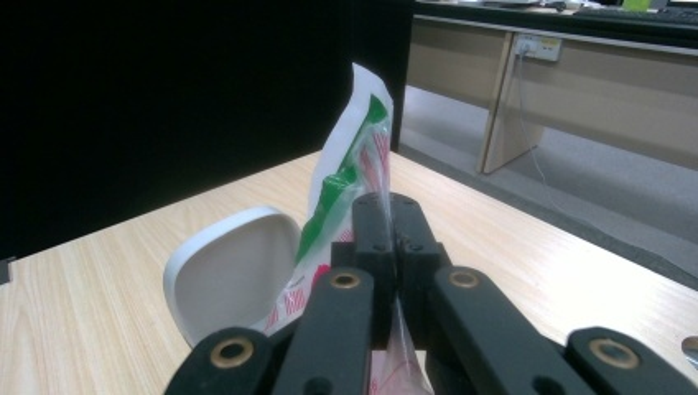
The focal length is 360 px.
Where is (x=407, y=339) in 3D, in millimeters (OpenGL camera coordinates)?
(13, -31, -79)

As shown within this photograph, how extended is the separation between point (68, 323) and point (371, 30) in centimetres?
122.9

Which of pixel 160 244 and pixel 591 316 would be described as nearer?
pixel 591 316

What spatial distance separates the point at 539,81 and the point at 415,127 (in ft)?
3.159

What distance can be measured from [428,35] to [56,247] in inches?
69.69

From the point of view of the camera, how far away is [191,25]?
78.6 centimetres

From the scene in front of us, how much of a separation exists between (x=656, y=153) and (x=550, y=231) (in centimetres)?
118.2

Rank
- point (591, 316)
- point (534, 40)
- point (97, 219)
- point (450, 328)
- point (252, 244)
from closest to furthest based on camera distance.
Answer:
point (450, 328)
point (252, 244)
point (591, 316)
point (97, 219)
point (534, 40)

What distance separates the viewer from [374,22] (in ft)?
4.119

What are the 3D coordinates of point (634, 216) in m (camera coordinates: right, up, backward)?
(1.263, -0.077, -1.559)

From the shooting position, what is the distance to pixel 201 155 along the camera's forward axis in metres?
0.906

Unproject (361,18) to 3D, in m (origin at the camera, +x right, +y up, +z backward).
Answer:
(0.048, 0.626, -1.238)

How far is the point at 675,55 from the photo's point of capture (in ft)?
3.626

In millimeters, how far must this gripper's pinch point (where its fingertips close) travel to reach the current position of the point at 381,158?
23

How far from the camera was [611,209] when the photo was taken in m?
1.605

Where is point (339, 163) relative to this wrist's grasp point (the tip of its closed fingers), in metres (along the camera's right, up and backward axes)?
(-0.012, 0.022, -0.027)

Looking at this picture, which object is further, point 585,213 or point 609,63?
point 585,213

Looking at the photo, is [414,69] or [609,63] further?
[414,69]

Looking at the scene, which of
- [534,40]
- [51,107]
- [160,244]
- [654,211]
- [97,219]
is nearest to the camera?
[160,244]

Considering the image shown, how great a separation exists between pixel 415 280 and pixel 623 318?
36.7 centimetres

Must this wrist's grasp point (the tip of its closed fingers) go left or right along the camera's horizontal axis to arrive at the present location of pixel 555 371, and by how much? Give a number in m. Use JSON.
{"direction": "right", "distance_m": 0.020}

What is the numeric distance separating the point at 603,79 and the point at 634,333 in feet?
4.267

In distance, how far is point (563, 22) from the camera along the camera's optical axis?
1.243 meters

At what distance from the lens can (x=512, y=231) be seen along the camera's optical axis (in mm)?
445

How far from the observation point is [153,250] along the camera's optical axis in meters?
0.416

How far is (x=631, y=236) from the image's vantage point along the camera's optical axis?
1.464 meters

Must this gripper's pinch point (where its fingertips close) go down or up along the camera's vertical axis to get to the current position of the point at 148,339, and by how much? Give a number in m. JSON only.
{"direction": "down", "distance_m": 0.118}
